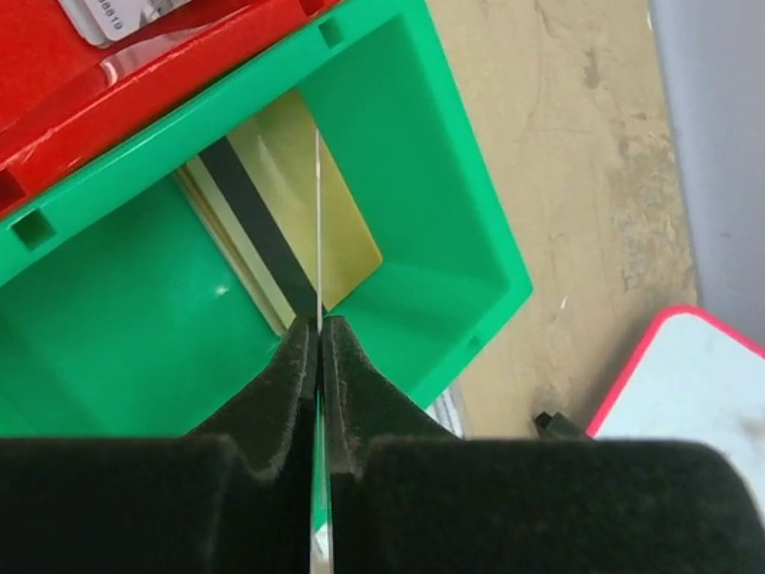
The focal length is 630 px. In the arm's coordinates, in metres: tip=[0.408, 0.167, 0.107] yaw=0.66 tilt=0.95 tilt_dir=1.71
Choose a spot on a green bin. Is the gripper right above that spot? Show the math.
Green bin: pixel (79, 327)
Going straight down, the gripper lands at: (172, 281)
Gap right in the image ≈ -0.033 m
Gap up in the image ≈ -0.013 m
Image right, in the arm's axes = (cos(yaw), sin(yaw)) = (cos(0.66), sin(0.66)) = (0.790, 0.613)
Image up, in the arm's axes = (-sin(yaw), cos(yaw)) = (-0.613, 0.790)
Move = gap right * image right + gap up * image up = -0.033 * (0.790, 0.613) + (-0.013) * (-0.613, 0.790) = (-0.018, -0.030) m
Goal = tip + move = (0.408, 0.167) + (-0.018, -0.030) = (0.390, 0.137) m
Length of the move = sqrt((-0.018)^2 + (-0.030)^2) = 0.035 m
Lined up (within 0.02 m)? 0.035 >= 0.02, so no
